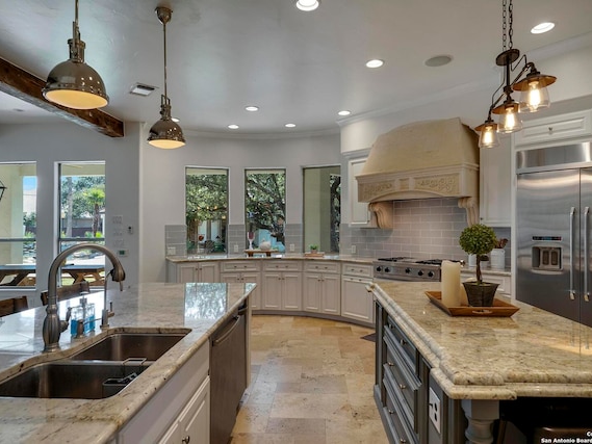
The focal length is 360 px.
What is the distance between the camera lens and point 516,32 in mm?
2875

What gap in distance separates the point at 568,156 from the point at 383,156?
202 centimetres

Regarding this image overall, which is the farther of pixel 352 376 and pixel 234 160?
pixel 234 160

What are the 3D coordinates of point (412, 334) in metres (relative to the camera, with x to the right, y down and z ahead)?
(0.50, 0.48, 1.57)

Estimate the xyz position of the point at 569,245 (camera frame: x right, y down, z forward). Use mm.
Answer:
(2180, 190, 2885)

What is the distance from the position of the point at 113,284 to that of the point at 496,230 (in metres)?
5.05

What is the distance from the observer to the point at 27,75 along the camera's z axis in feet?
11.8

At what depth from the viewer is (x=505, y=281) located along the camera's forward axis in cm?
346

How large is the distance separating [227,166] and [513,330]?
532 cm

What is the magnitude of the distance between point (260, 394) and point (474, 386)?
2.38 metres

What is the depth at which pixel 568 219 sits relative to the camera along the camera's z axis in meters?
2.89

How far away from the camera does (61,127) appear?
5.47m

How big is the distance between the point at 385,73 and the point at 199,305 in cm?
287

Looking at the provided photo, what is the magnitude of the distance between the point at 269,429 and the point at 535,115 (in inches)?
133

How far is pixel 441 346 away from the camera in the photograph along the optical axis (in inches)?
51.4

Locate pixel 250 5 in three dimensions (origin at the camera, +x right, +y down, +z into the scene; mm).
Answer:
(-315, -1493, 2509)

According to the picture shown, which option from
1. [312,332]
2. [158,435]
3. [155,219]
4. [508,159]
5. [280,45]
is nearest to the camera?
[158,435]

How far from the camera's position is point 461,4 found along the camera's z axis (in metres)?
2.50

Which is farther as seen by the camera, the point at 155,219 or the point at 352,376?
the point at 155,219

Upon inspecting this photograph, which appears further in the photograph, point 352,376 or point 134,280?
point 134,280

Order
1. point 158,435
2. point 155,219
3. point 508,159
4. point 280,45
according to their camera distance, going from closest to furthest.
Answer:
point 158,435 < point 280,45 < point 508,159 < point 155,219

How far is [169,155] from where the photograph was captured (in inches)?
231

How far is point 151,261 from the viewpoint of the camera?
563cm
